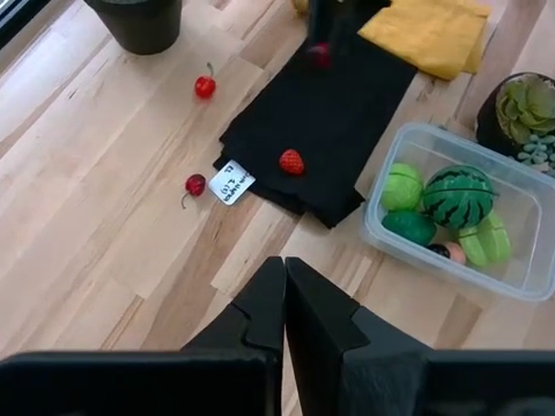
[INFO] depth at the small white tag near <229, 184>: 0.409 m
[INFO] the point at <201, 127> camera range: 0.427 m
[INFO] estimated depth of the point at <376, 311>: 0.393 m
